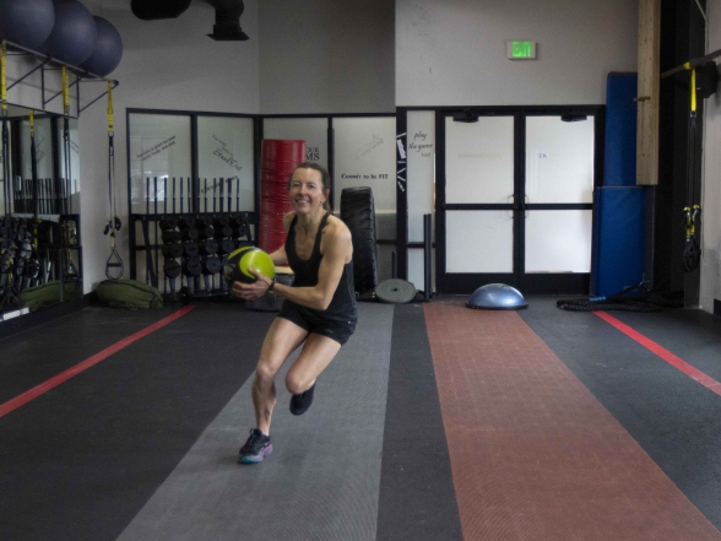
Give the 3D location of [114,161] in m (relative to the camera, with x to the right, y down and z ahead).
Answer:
(-2.49, -1.10, 8.27)

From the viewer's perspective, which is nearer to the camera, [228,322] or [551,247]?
[228,322]

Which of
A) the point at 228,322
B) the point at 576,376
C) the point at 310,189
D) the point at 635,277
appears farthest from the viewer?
the point at 635,277

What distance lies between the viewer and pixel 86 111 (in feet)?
26.2

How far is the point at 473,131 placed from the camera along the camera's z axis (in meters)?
8.63

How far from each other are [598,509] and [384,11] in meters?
7.47

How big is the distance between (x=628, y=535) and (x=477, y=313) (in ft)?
16.0

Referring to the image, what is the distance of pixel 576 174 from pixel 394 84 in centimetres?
227

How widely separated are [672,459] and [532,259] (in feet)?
17.6

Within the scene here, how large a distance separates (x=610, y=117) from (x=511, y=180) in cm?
118

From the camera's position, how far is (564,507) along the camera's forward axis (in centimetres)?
295

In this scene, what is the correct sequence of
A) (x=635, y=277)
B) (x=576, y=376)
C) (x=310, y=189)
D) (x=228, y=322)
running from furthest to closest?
(x=635, y=277)
(x=228, y=322)
(x=576, y=376)
(x=310, y=189)

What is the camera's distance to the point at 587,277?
8721 millimetres

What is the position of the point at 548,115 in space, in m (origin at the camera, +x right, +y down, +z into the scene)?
(1.97, -1.62, 8.59)

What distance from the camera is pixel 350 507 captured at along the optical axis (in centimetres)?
295

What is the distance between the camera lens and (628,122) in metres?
8.48

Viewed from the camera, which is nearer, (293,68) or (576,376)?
(576,376)

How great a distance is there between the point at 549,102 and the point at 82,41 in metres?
4.63

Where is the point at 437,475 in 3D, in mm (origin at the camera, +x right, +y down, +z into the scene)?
(307, 820, 3287)

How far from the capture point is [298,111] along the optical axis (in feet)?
30.5

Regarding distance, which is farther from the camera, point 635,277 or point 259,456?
point 635,277

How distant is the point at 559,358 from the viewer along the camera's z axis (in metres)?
5.55

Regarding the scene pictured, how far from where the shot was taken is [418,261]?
8773 mm
